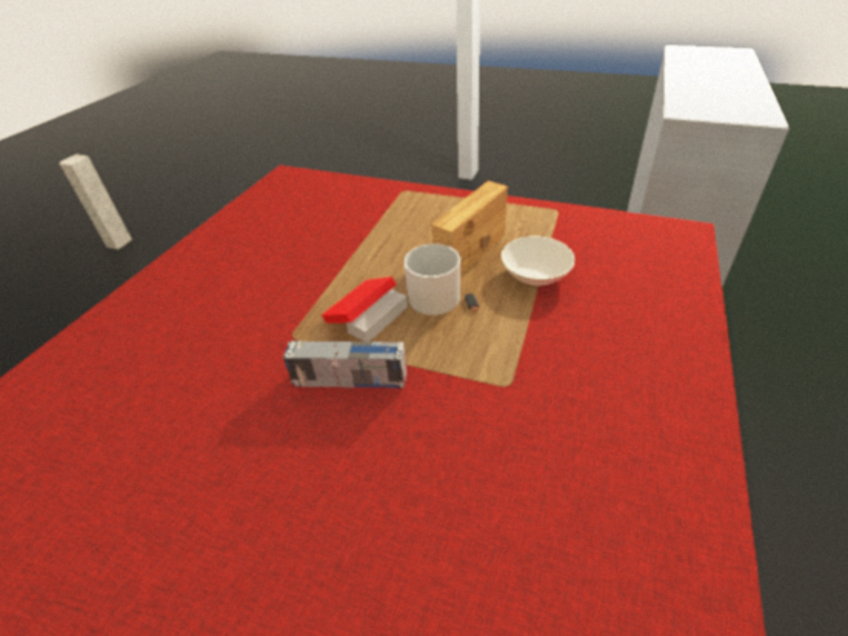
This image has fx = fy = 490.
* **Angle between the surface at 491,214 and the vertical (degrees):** 0
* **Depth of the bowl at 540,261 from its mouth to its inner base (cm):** 4.4
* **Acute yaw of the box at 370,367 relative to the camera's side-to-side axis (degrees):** 4
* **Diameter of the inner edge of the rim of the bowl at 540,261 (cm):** 14.1
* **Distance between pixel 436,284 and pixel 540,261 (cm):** 27.3
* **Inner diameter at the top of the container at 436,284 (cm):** 9.8
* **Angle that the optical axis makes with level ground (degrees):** 43
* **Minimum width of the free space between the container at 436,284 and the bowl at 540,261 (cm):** 9.5
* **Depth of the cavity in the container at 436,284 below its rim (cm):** 8.7
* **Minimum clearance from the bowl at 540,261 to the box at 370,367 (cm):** 28.5
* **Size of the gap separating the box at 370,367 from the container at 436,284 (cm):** 14.2
